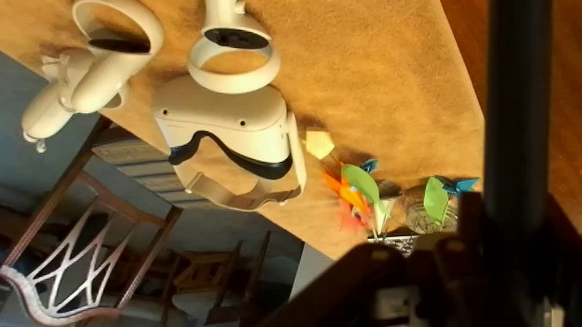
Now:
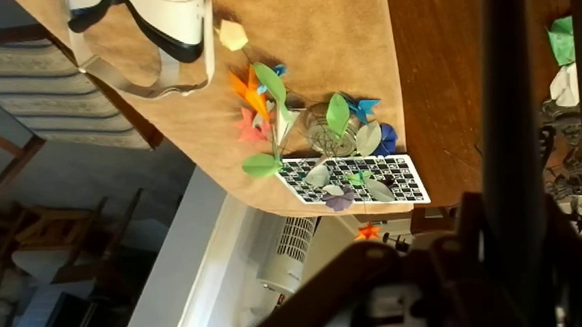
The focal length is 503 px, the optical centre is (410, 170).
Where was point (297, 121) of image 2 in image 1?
[395, 205]
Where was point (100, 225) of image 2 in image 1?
[240, 265]
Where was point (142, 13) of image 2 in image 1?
[229, 145]
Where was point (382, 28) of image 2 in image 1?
[471, 115]
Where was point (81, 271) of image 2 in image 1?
[228, 313]
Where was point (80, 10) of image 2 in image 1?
[176, 148]
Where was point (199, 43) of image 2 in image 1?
[287, 158]
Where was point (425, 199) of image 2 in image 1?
hidden
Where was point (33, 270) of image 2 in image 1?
[190, 311]
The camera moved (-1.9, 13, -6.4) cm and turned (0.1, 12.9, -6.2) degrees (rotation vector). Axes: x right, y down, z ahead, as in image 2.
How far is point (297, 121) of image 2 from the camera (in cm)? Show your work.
Match in image 1: (395, 205)
Lens distortion: small
With the camera's turn undone = (395, 205) rotated by (-0.1, -12.9, 6.2) degrees = (275, 199)
Disparity in y = 199 − 121 = 78 px
Pixels from centre = 199 − 170 = 29 px
Depth = (focal length × move down − pixels from centre × move ahead) / disparity = (503 × 13 − 29 × (-6.4)) / 78 = (6539 − (-185.6)) / 78 = 6724.6 / 78 = 86.2 cm
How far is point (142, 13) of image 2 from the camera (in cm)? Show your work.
Match in image 1: (229, 145)
Lens distortion: small
With the camera's turn undone = (229, 145) rotated by (-0.1, -12.9, 6.2) degrees = (92, 115)
Disparity in y = 115 − 13 = 102 px
Pixels from centre = 115 − 170 = -55 px
Depth = (focal length × move down − pixels from centre × move ahead) / disparity = (503 × 13 − (-55) × (-6.4)) / 102 = (6539 − 352) / 102 = 6187 / 102 = 60.7 cm
